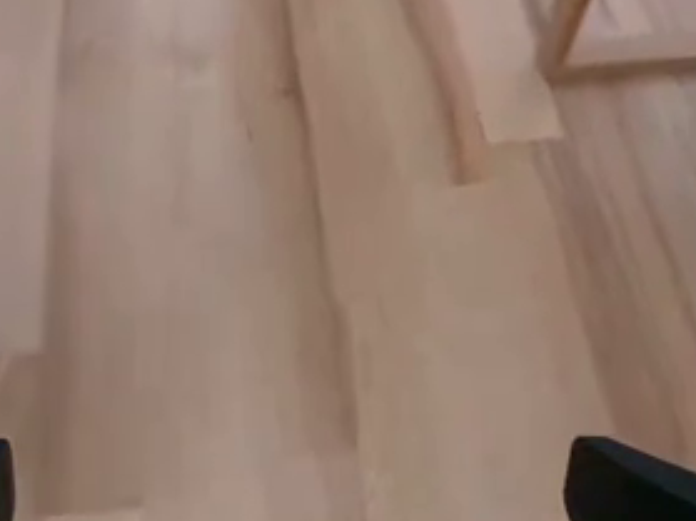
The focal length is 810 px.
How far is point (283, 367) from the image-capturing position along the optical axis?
14.36 inches

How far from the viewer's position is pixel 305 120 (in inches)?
17.75

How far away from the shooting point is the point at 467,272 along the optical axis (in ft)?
1.32

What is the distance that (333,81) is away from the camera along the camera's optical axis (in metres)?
0.47

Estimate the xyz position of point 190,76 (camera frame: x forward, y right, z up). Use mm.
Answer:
(464, -91, 105)

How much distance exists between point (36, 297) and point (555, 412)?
244mm

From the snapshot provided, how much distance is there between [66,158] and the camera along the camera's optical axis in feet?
1.39

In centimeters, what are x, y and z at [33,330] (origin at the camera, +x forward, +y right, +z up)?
(36.3, -14.8, -3.2)

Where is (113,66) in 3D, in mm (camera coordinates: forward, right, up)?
(464, -136, 113)

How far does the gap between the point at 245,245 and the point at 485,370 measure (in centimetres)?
12.8

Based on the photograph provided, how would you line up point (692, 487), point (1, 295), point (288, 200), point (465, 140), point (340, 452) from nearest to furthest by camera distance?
point (692, 487)
point (340, 452)
point (1, 295)
point (288, 200)
point (465, 140)

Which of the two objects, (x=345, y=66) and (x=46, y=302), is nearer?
(x=46, y=302)

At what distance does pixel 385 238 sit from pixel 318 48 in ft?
0.45

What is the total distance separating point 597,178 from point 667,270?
0.06m

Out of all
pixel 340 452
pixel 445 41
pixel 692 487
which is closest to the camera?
pixel 692 487

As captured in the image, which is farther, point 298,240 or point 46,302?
point 298,240

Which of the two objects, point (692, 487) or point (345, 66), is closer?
point (692, 487)

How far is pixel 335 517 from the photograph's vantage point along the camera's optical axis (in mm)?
328

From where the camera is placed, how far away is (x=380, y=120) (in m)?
0.46

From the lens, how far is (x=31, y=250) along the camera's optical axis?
388 mm

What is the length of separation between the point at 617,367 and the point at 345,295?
12.6 cm

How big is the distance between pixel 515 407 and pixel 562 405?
2.1 centimetres

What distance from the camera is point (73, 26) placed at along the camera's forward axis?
48.0 centimetres
